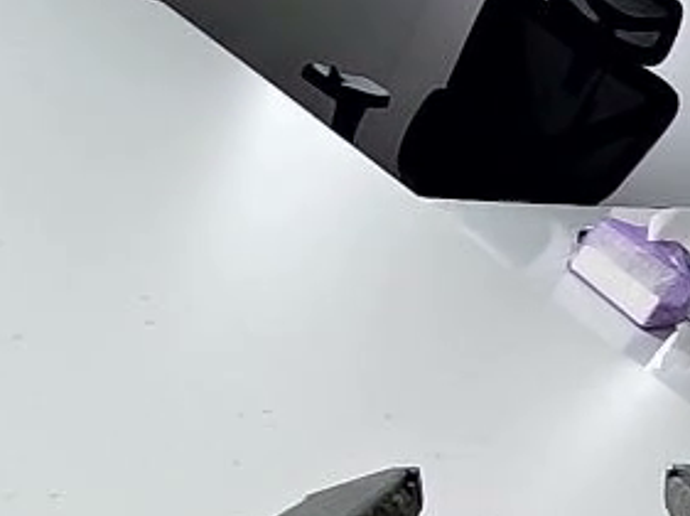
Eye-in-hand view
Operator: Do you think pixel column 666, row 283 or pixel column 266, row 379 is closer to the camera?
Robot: pixel column 266, row 379
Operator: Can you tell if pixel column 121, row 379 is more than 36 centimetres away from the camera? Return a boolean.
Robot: false
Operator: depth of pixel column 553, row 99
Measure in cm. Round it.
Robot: 173 centimetres
